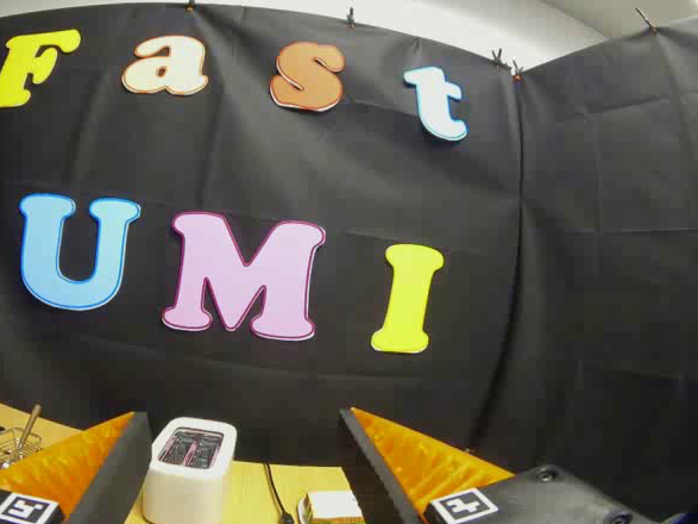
Which is nearer to the camera, would you say: the point at (244, 270) or the sandwich at (331, 511)? -> That would be the sandwich at (331, 511).
checking depth order, the point at (344, 517) or the point at (479, 161) nearer the camera? -> The point at (344, 517) is the nearer one.
Could you work out the distance between the sandwich at (331, 511) and the white toaster at (190, 472)? Report lengths in centimeters. -> Around 25.0 cm, point to point.
Now determine: the white toaster at (190, 472) or the point at (491, 266), which is farther from the camera? -> The point at (491, 266), I'd say.
